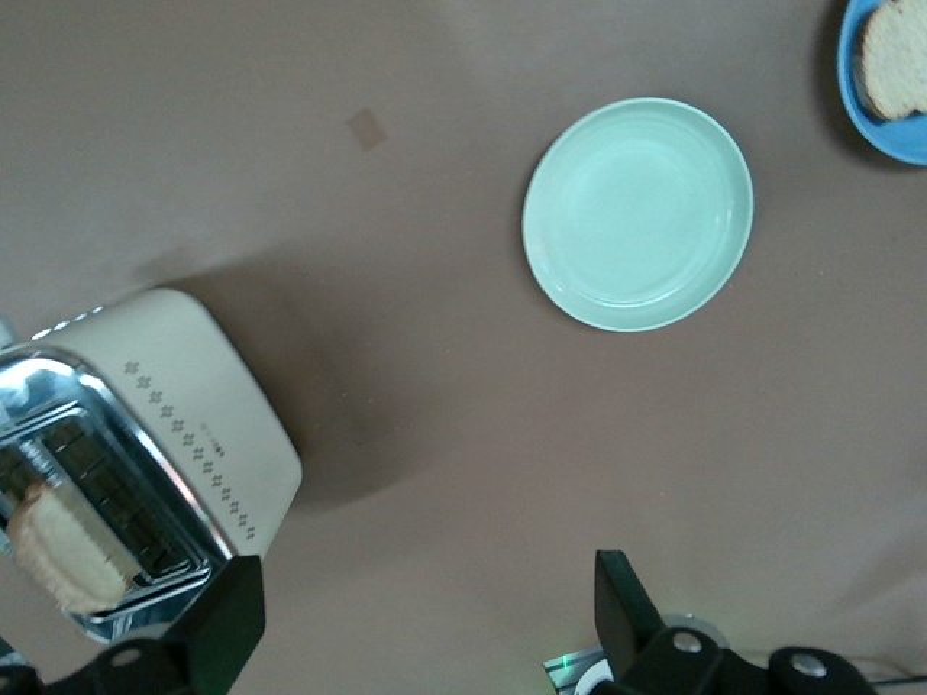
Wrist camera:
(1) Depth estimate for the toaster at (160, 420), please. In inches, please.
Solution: roughly 15.8 inches
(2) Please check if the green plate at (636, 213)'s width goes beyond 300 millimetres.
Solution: nope
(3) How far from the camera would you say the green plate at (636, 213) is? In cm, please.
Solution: roughly 49.9 centimetres
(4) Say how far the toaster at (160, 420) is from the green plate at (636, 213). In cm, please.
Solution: roughly 42.2 centimetres
